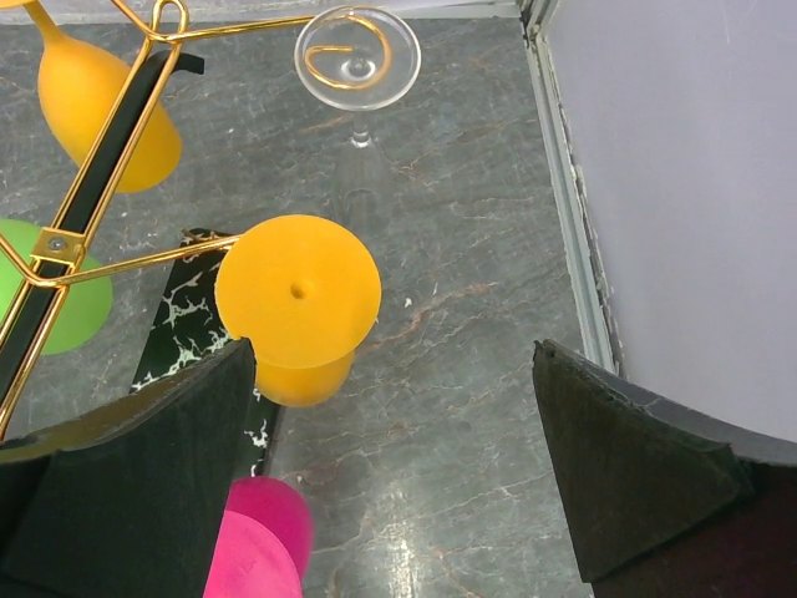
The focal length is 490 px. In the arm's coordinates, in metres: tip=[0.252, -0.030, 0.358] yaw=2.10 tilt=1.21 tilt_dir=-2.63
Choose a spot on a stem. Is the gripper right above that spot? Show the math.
Stem: pixel (51, 34)
Spot straight below the gripper: (375, 427)
Offset right in the image ≈ -0.211 m
Offset up in the image ≈ 0.224 m
Image right, in the arm's axes = (cos(yaw), sin(yaw)) = (cos(2.10), sin(2.10)) = (-0.505, 0.863)
Image up, in the arm's axes = (-sin(yaw), cos(yaw)) = (-0.863, -0.505)
Move = offset right · image right + offset up · image up = -0.211 · (-0.505, 0.863) + 0.224 · (-0.863, -0.505) = (-0.087, -0.295) m
New position = tip + move = (0.252, -0.030) + (-0.087, -0.295) = (0.165, -0.325) m
Length of the move = √((-0.087)² + (-0.295)²) = 0.308 m
Lined up (within 0.02 m)? 0.308 ≥ 0.02, so no
